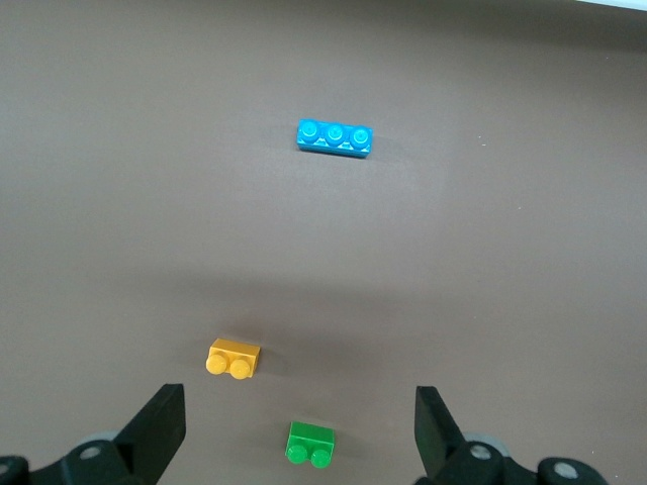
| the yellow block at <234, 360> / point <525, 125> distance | 51.1 centimeters |
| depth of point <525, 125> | 54.2 centimeters |
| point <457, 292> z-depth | 55.9 centimeters |
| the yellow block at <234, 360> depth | 51.6 centimeters |
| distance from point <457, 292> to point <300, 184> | 27.0 centimeters |
